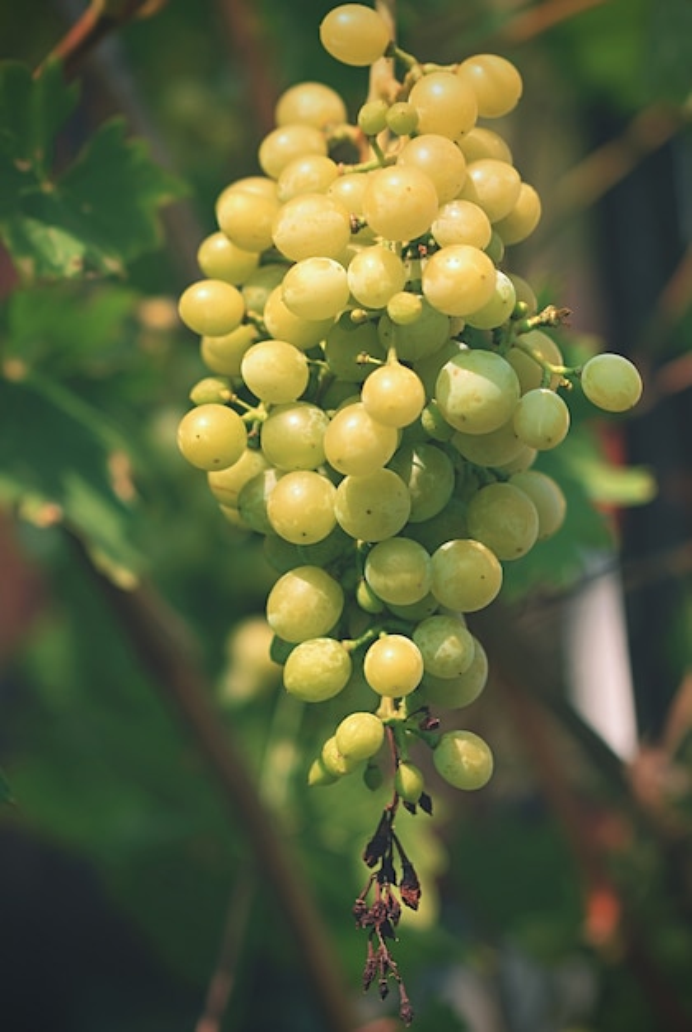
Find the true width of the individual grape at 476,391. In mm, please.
17 mm, roughly.
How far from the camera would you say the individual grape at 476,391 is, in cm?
Roughly 36.0 cm from the viewpoint.
